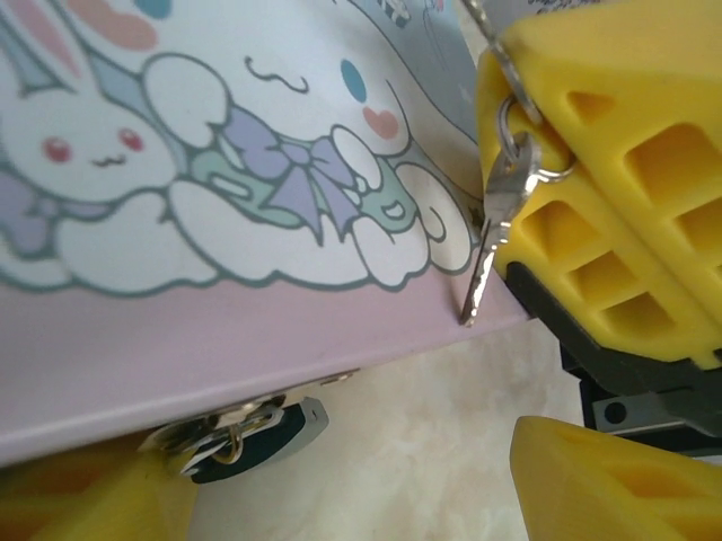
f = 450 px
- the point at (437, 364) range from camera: 193 mm
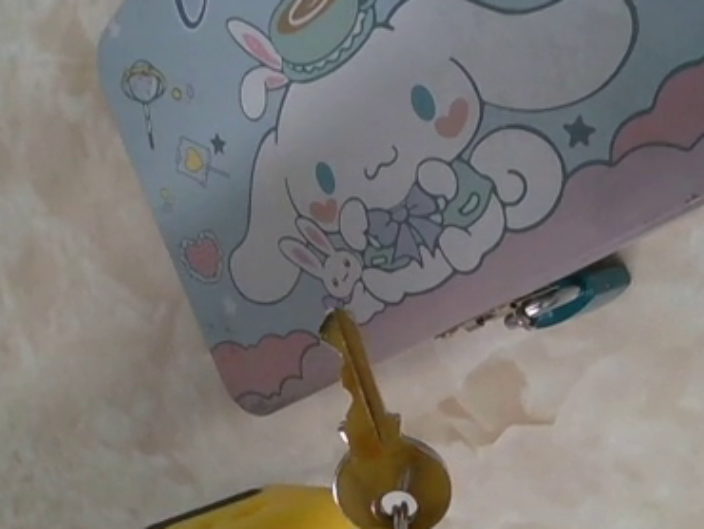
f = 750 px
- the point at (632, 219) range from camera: 136 mm
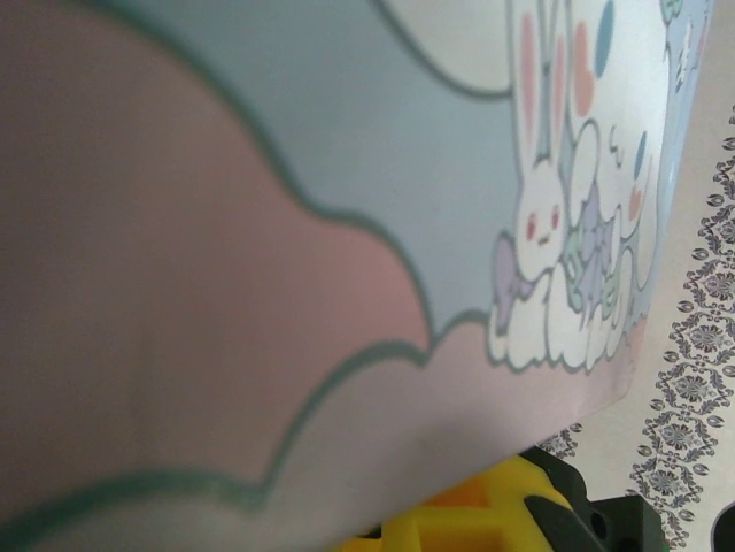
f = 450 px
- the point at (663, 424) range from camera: 523 mm
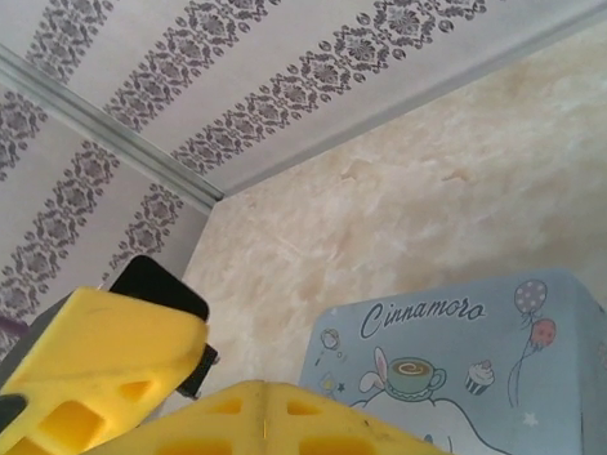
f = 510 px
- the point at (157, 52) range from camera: 654 mm
